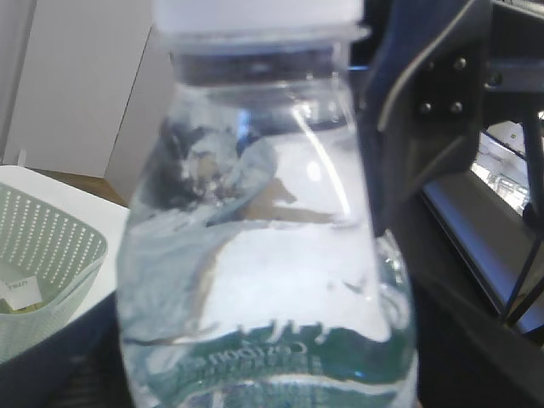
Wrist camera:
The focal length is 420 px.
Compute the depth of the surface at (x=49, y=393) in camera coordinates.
About 2.6 in.
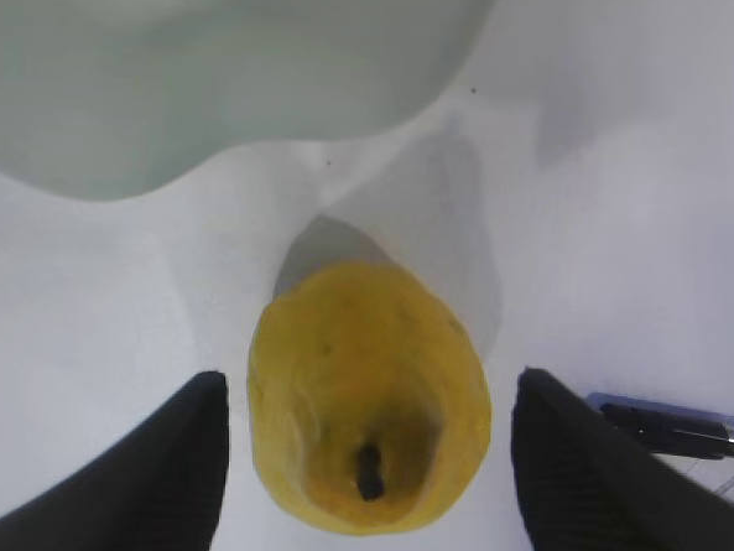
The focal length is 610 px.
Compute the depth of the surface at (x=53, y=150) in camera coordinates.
About 7.0 in.
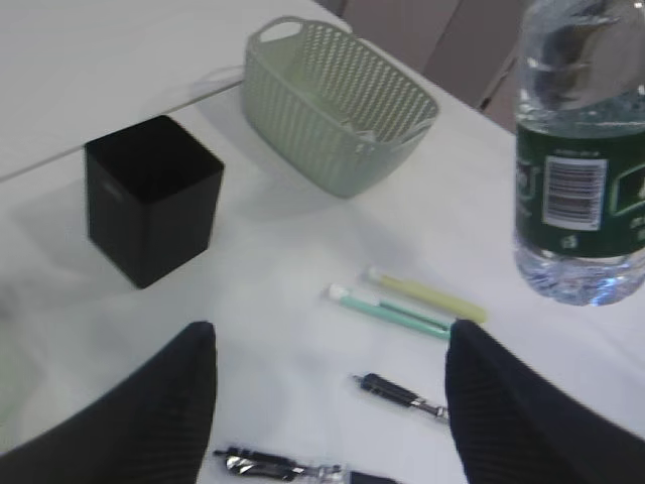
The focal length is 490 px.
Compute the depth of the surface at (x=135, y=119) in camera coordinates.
About 21.1 in.
